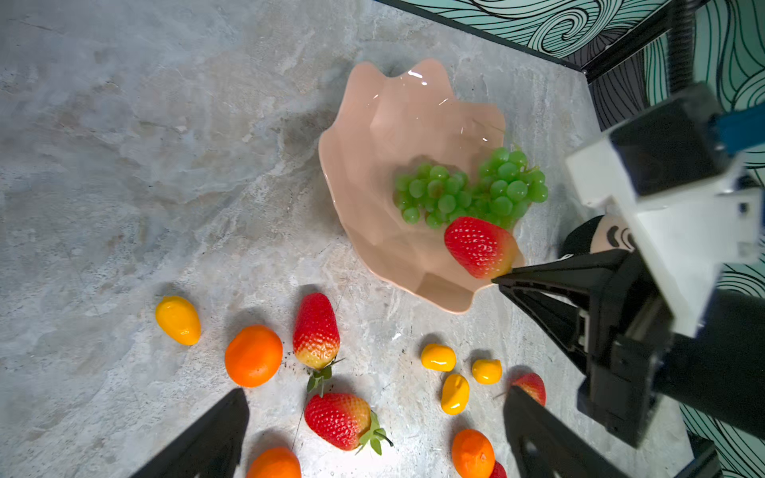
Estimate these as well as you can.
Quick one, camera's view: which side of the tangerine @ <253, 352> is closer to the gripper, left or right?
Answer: Right.
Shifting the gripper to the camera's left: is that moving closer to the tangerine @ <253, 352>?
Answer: Yes.
